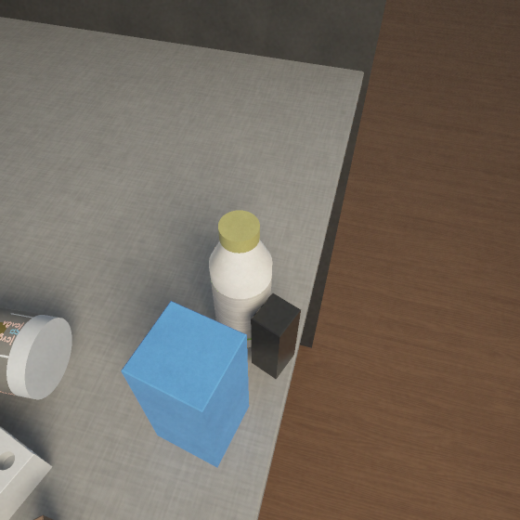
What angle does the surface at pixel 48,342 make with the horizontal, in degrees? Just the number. 90
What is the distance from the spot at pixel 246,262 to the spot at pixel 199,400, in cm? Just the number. 11
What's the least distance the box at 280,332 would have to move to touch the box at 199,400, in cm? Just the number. 3
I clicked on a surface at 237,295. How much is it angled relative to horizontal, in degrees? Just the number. 90
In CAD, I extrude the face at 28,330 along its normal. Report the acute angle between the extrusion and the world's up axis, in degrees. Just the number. 11
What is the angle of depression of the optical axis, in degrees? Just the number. 53
